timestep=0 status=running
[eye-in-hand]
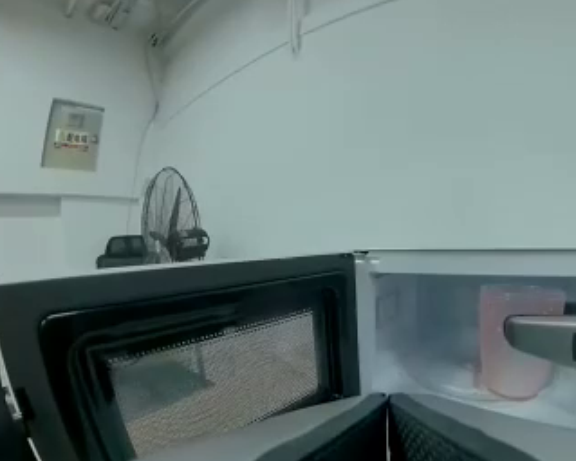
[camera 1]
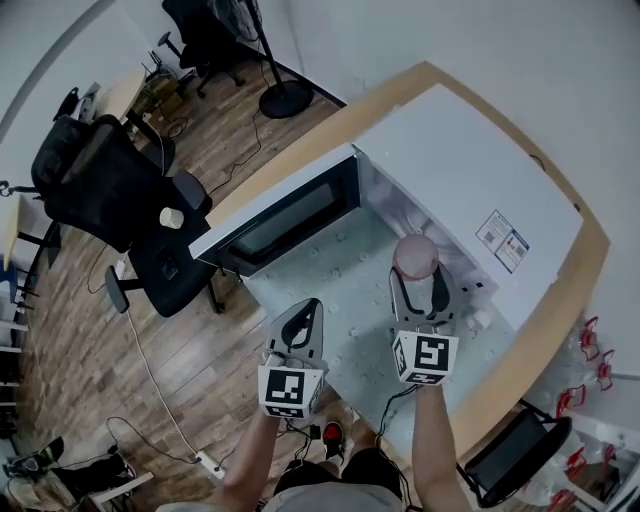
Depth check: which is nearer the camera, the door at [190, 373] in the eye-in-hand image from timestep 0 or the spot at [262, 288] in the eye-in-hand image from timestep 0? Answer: the door at [190, 373] in the eye-in-hand image from timestep 0
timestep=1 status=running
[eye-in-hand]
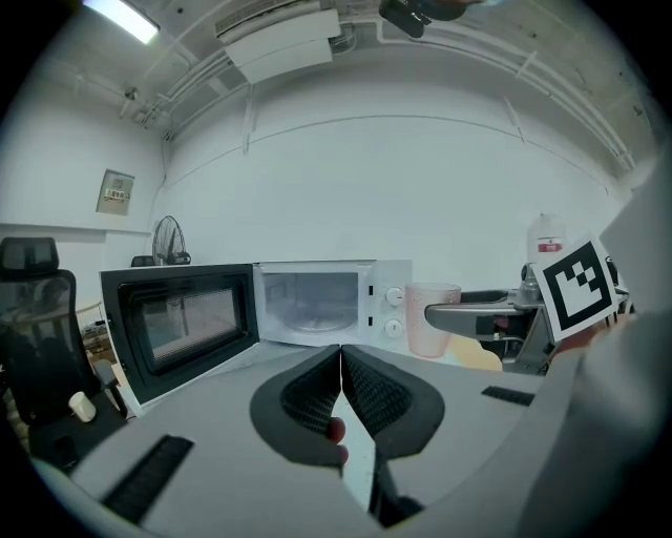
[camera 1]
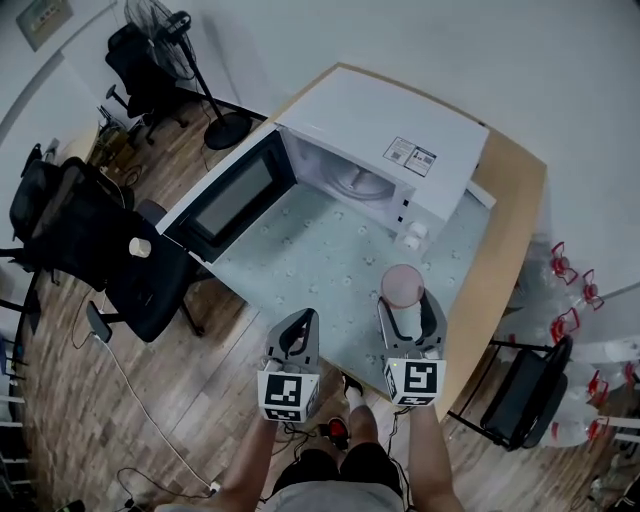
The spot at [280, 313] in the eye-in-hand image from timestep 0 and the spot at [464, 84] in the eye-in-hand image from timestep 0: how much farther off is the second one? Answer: approximately 20.5 inches
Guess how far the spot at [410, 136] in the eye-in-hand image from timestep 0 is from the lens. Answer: approximately 36.7 inches
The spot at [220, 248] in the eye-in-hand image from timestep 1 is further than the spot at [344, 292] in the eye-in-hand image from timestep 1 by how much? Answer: approximately 21.7 inches
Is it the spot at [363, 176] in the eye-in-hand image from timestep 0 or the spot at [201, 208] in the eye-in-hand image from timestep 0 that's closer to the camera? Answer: the spot at [363, 176] in the eye-in-hand image from timestep 0
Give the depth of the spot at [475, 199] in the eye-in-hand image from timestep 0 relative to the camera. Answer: approximately 30.1 inches
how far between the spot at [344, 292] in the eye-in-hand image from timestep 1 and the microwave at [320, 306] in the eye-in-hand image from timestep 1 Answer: approximately 4.8 inches
